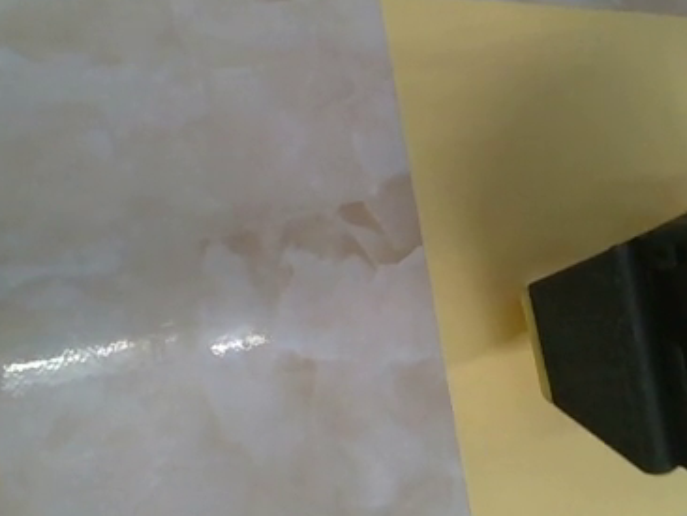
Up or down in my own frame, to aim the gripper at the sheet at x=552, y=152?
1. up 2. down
2.
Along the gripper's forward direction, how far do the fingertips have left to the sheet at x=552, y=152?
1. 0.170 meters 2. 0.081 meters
1.
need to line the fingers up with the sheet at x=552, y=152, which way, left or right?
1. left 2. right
2.
